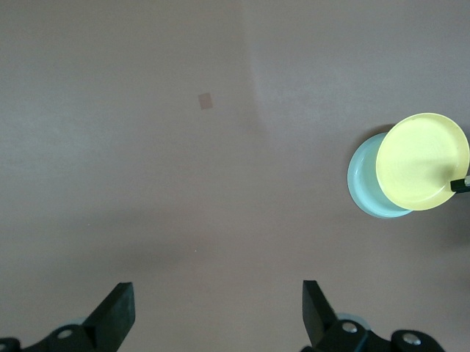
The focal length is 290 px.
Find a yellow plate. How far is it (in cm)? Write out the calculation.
Pixel: (423, 154)
Opposite edges: (394, 202), (450, 119)
Size in the image = √((450 - 394)² + (202 - 119)²) = 100 px
Real size ≈ 16.2 cm
Depth = focal length × real size / size in the image = 290 × 16.2 / 100 = 47.0 cm
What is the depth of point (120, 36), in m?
0.535
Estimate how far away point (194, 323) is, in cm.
60.7
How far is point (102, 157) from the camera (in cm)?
55.9
